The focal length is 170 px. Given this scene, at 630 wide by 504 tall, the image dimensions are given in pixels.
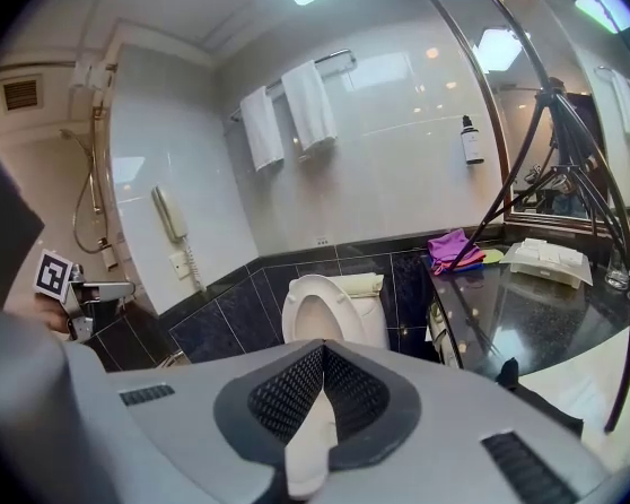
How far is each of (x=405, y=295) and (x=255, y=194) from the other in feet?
2.83

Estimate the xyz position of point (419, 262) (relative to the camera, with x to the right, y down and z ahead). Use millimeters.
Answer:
(421, 43, 619)

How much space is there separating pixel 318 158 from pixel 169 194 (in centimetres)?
57.7

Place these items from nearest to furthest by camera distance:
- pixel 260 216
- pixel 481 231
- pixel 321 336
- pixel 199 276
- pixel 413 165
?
pixel 481 231, pixel 413 165, pixel 199 276, pixel 321 336, pixel 260 216

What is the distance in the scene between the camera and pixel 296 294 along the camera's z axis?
661 mm

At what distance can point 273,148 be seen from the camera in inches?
23.98

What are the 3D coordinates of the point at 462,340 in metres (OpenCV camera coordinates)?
(0.266, 0.162, 0.226)

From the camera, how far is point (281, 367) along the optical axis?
0.07 m

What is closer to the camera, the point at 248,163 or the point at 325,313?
the point at 325,313

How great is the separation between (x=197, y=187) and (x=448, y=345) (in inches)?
40.29

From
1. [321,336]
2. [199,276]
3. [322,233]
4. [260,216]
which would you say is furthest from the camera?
[260,216]

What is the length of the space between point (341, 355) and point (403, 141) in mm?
680

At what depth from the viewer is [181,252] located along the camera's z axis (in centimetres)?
56.8

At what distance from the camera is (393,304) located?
0.72m

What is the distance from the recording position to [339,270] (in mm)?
778

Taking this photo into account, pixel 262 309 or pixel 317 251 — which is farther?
pixel 262 309

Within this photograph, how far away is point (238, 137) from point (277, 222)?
493 millimetres

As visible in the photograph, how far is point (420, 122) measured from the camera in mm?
451

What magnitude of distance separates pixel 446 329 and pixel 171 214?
34.49 inches

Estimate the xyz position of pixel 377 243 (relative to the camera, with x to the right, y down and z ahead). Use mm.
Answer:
(254, -35, 665)

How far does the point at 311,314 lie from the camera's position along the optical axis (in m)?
0.65

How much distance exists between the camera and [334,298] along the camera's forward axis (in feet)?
1.90

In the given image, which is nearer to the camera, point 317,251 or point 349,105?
point 349,105
